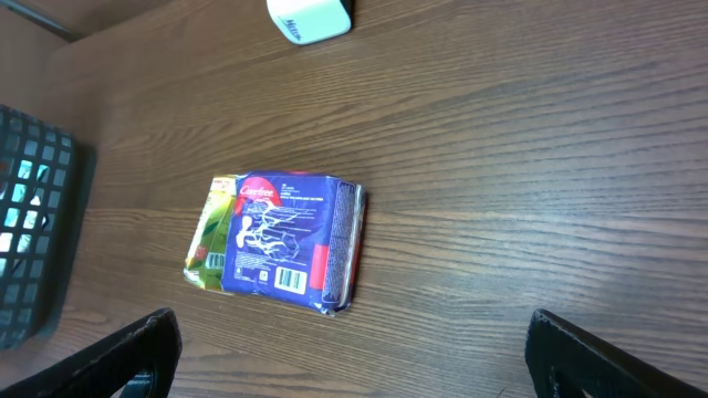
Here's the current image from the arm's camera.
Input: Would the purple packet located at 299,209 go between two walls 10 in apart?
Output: yep
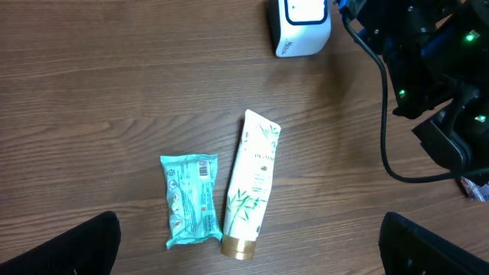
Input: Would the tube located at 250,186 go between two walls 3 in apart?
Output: yep
